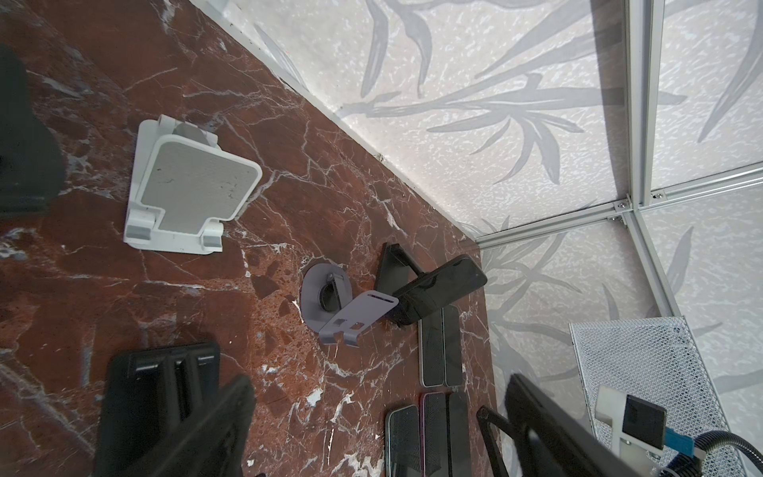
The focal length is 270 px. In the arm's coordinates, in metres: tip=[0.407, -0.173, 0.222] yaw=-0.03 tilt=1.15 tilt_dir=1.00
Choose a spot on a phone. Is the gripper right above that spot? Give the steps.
Phone: pixel (401, 423)
Going straight down, the gripper lands at: (201, 382)
Gap right in the picture ≈ 0.283 m
Gap up in the picture ≈ -0.060 m
Picture right, in the arm's axes = (cos(yaw), sin(yaw)) = (cos(-0.03), sin(-0.03)) = (1.000, -0.030)
Picture up, in the arm's axes = (-sin(yaw), cos(yaw)) = (0.030, 1.000)
Move = gap right * picture right + gap up * picture up = 0.283 * (1.000, -0.030) + (-0.060) * (0.030, 1.000) = (0.281, -0.068) m
Target = tip + move = (0.407, -0.173) + (0.281, -0.068) = (0.688, -0.241) m
Length of the move = sqrt(0.281^2 + (-0.068)^2) = 0.289 m
Lined up (within 0.02 m)? 0.289 >= 0.02, so no
